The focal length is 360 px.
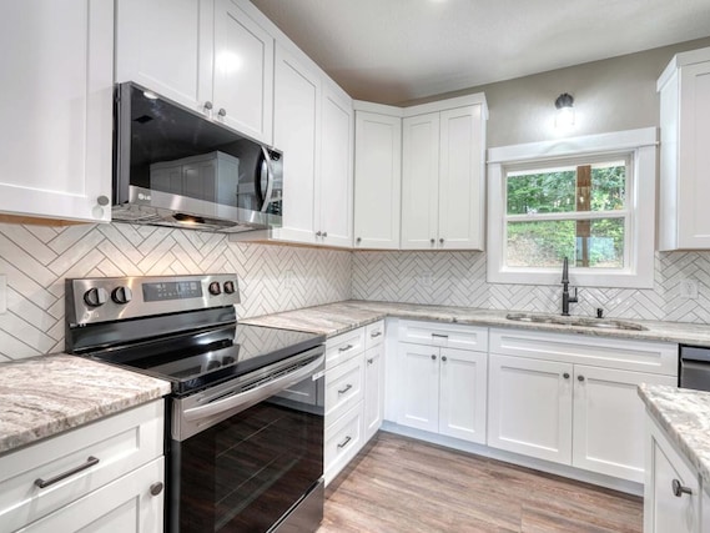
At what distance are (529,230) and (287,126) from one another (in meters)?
1.94

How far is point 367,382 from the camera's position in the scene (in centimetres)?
227

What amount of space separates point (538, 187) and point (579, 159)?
0.32 metres

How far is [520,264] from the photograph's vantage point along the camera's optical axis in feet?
8.99

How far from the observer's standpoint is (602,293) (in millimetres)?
2433

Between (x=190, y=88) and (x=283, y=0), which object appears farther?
(x=283, y=0)

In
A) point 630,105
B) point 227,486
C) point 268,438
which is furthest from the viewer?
point 630,105

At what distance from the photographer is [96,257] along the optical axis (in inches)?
56.1

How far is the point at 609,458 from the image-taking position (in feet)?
6.36

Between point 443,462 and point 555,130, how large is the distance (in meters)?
2.42

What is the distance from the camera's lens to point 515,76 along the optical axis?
2.67 m

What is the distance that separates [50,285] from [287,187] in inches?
45.2

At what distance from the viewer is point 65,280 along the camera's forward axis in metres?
1.32

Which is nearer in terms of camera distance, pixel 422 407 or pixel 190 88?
pixel 190 88

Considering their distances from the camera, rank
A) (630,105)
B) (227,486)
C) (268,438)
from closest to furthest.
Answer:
(227,486) < (268,438) < (630,105)

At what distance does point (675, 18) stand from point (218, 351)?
3.03 metres

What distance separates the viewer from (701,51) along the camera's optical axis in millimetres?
1954

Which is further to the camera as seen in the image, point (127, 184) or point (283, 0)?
point (283, 0)

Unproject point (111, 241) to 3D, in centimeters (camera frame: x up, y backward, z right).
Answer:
(10, -148, -101)

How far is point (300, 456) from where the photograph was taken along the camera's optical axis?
153cm

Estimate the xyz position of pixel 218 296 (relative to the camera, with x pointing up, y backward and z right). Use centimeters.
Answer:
(-16, -187, -71)

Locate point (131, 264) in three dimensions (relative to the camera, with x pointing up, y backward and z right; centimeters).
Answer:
(1, -155, -97)

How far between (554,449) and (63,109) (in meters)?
2.74
